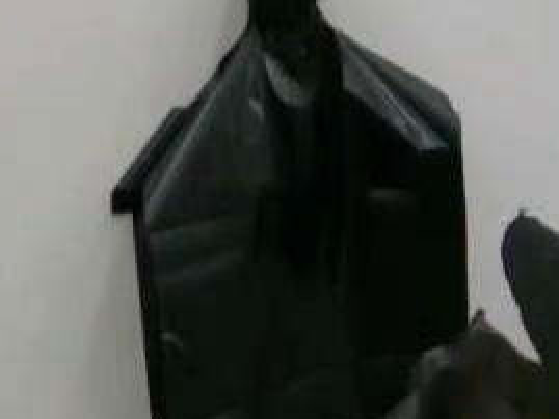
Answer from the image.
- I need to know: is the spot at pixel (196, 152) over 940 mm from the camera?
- No.
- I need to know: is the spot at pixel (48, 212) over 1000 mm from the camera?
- No.
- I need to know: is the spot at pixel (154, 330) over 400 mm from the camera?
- Yes.
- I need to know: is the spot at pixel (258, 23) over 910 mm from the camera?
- No.
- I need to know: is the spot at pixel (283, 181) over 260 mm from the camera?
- Yes.
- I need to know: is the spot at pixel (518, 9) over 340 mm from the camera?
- Yes.
